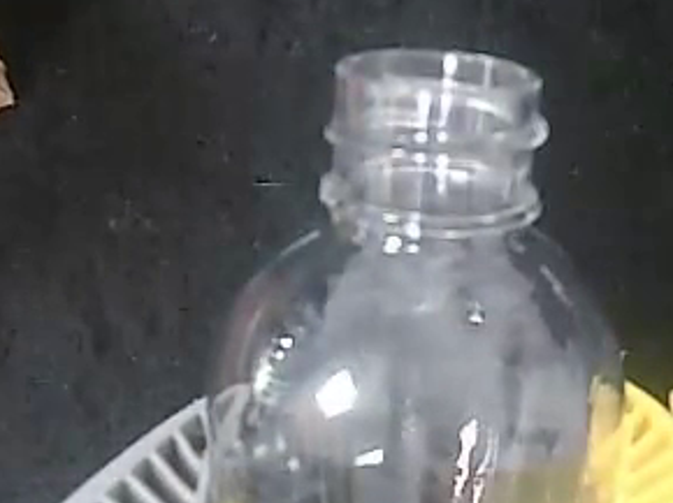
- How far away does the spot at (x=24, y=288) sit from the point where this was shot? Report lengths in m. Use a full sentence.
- Measured from the camera, the spot at (x=24, y=288) is 0.172 metres away.
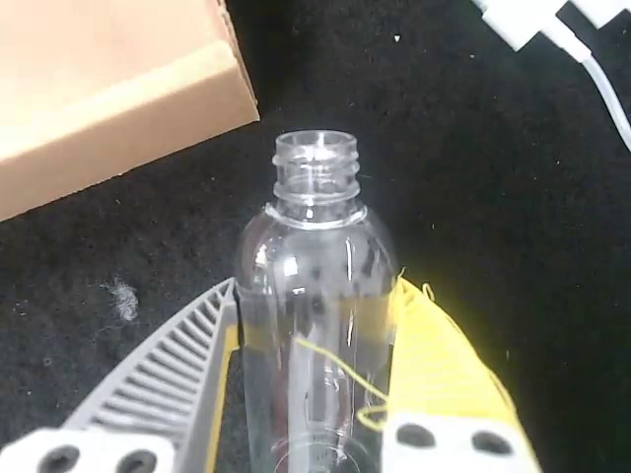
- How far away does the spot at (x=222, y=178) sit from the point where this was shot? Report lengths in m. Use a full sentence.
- Measured from the camera, the spot at (x=222, y=178) is 0.159 metres away.
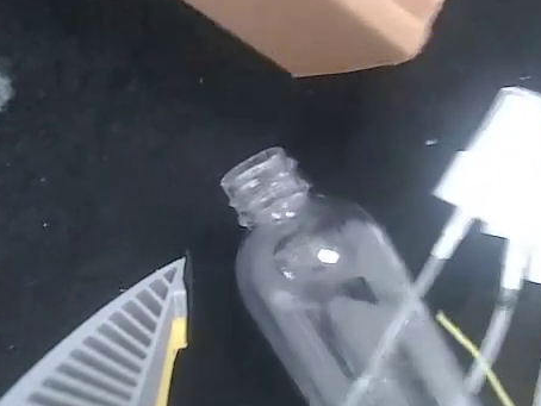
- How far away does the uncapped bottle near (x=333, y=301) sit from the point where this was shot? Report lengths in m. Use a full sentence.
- Measured from the camera, the uncapped bottle near (x=333, y=301) is 0.137 metres away.
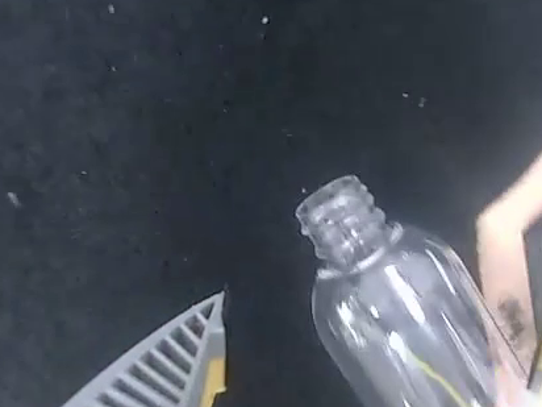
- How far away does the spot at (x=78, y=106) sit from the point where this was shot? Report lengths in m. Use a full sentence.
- Measured from the camera, the spot at (x=78, y=106) is 0.169 metres away.
